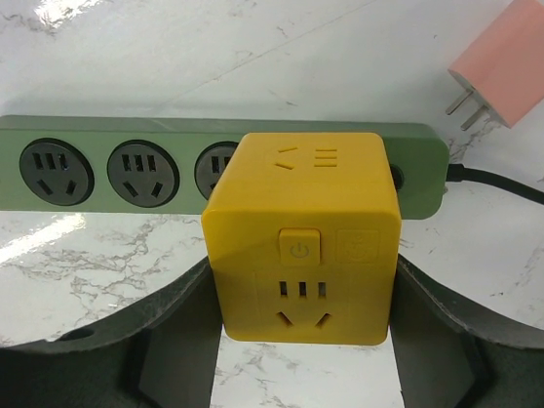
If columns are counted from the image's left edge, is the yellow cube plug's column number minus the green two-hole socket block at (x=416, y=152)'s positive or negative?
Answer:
negative
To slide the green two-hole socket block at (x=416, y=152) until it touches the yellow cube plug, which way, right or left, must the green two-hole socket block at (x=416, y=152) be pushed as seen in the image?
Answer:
left
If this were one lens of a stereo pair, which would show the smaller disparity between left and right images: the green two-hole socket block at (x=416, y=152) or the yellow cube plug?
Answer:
the green two-hole socket block
